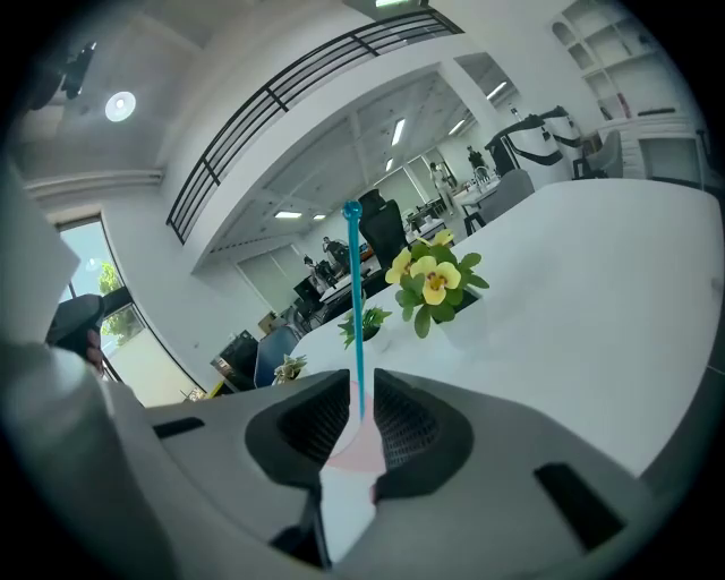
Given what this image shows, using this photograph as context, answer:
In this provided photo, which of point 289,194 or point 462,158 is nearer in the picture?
point 289,194

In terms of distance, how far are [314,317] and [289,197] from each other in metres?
2.708

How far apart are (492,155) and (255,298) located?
473.6 cm

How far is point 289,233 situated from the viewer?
5.378 m

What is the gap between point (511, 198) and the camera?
2.339 ft

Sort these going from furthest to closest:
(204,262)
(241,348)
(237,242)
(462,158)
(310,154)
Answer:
(462,158) > (237,242) > (204,262) > (310,154) > (241,348)

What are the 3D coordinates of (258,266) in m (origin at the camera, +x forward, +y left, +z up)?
(4.060, 2.706, 0.544)

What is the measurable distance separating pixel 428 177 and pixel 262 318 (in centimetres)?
580.0

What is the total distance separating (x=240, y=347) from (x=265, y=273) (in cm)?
267.0

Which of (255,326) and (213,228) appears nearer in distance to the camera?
(213,228)

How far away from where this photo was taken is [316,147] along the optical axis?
7.427 feet

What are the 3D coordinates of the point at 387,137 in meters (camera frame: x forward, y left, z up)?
(3.056, -0.566, 3.327)

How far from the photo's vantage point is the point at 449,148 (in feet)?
12.715

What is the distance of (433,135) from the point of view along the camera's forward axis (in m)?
3.627

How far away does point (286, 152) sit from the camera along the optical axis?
1.631 m

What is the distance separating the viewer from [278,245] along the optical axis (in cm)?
499.1

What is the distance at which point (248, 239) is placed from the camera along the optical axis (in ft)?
12.188

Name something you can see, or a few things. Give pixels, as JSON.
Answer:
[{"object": "star stick", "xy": [358, 295]}]
